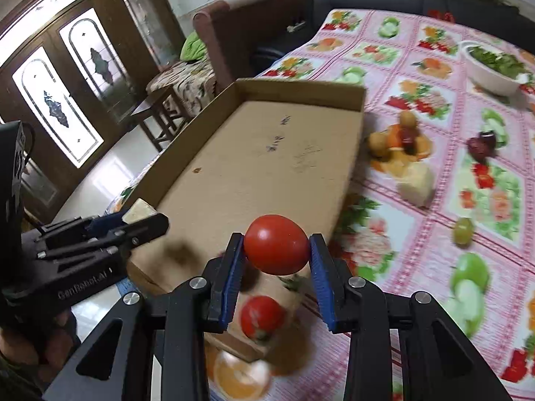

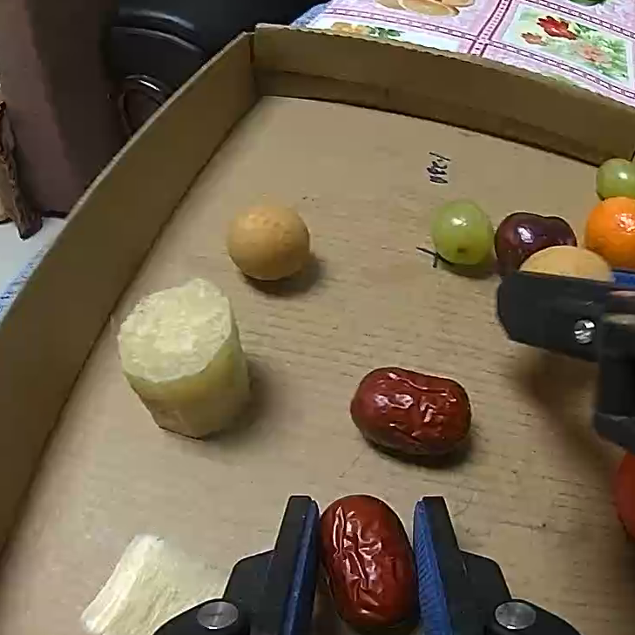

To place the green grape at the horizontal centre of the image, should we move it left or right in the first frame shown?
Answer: left
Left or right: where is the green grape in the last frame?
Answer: right
